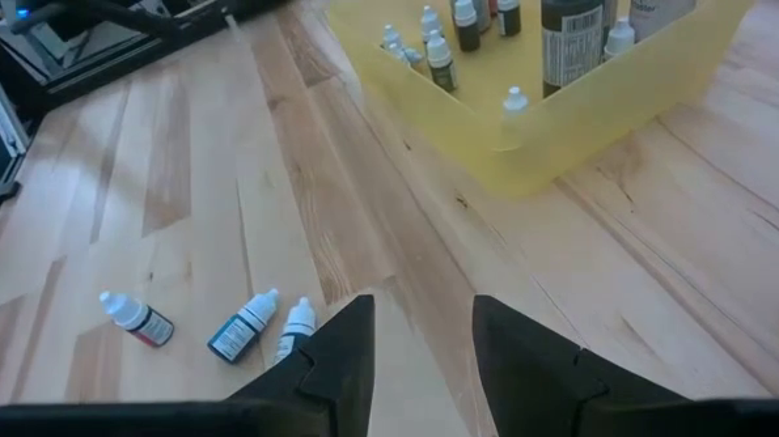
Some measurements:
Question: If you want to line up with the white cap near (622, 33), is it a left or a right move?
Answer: right

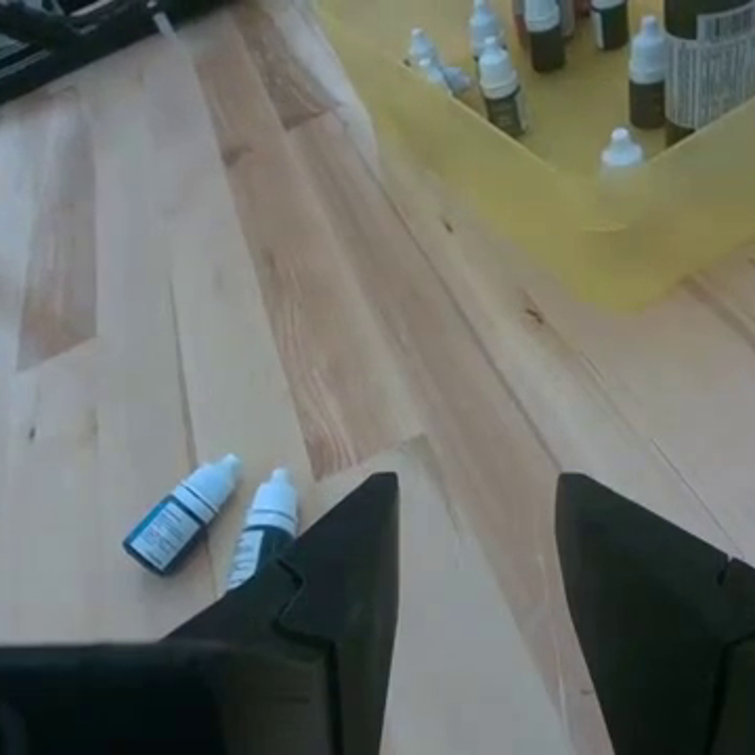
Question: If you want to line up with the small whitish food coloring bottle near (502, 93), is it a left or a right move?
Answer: right

